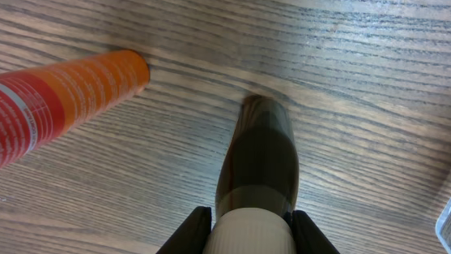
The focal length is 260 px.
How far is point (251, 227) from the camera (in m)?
0.072
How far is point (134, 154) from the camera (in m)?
0.188
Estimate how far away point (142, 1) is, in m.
0.149
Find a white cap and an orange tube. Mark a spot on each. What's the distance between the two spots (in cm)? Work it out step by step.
White cap: pixel (251, 245), depth ≈ 6.7 cm
Orange tube: pixel (46, 98), depth ≈ 9.1 cm
Gap across the image ≈ 8.2 cm
Depth gap = 9.1 - 6.7 = 2.4 cm
Straight-line distance = √(gap across the image² + depth gap²) = √(8.2² + 2.4²) = 8.5 cm
